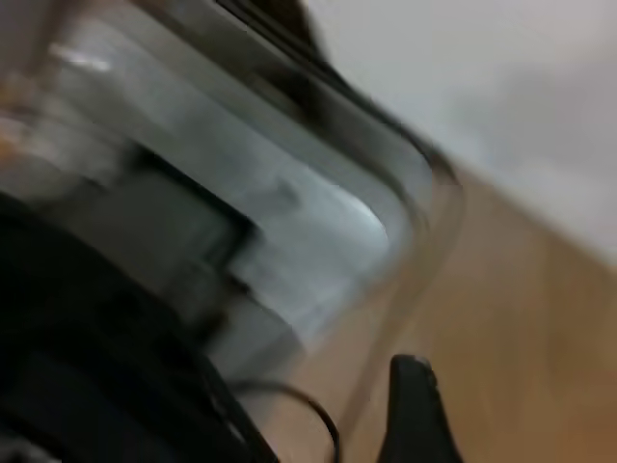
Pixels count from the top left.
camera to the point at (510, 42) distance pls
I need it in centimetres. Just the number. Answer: 32.1
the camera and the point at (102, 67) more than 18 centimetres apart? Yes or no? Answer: Yes
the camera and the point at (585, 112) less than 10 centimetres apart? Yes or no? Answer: No
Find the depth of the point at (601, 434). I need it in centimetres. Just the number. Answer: 41.6
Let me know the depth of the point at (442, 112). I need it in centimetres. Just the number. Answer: 34.9
